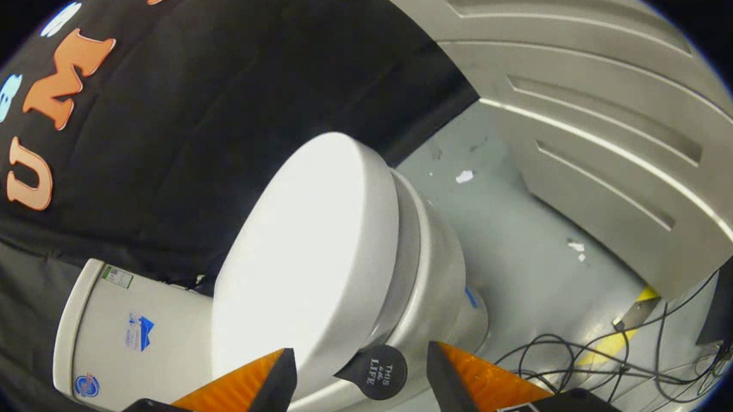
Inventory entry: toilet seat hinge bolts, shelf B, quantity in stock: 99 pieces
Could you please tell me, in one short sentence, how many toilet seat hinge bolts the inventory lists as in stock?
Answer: The inventory lists 99 pieces in stock.
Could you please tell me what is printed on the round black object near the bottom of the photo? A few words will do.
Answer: "THIS is the LIFE" in white
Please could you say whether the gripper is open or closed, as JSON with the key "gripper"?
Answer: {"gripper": "open"}
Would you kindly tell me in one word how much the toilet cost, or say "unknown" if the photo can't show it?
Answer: Unknown
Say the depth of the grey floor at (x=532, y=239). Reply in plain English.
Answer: Depth: 54.1 cm.
